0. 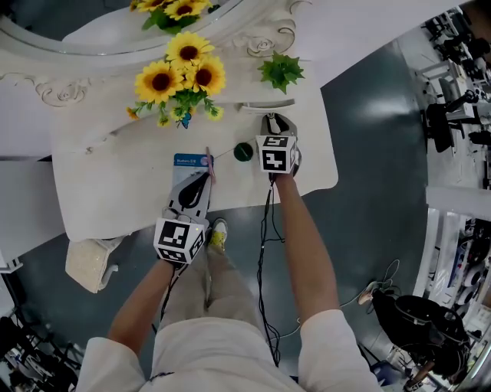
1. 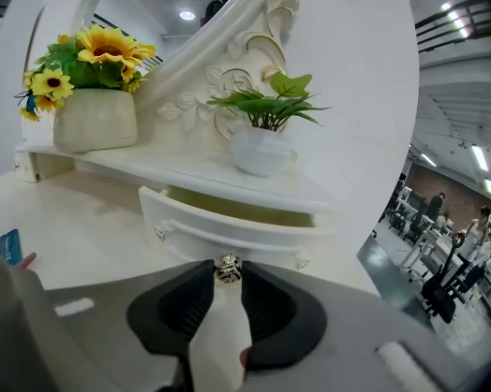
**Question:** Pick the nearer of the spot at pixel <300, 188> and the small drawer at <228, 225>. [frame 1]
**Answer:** the small drawer at <228, 225>

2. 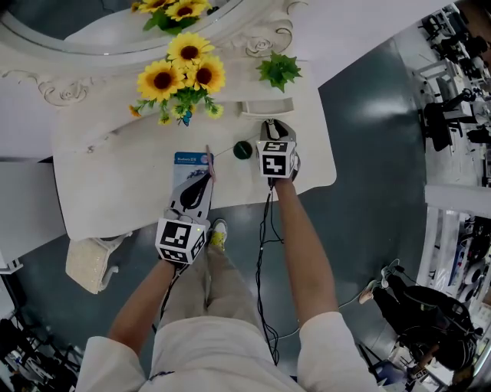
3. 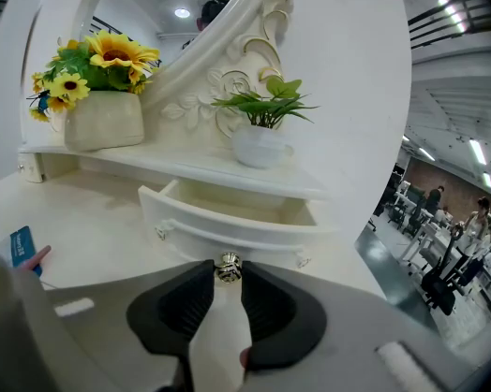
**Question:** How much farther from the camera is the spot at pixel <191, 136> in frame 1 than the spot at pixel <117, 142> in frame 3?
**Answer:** 0.074 m

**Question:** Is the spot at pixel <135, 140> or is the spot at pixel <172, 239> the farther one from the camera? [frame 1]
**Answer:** the spot at pixel <135, 140>

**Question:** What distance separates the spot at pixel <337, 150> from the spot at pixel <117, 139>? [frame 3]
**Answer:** 0.371 m

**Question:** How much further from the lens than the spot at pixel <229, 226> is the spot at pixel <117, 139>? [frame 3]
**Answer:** 0.031 m

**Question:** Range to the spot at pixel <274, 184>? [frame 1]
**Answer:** 0.132 m

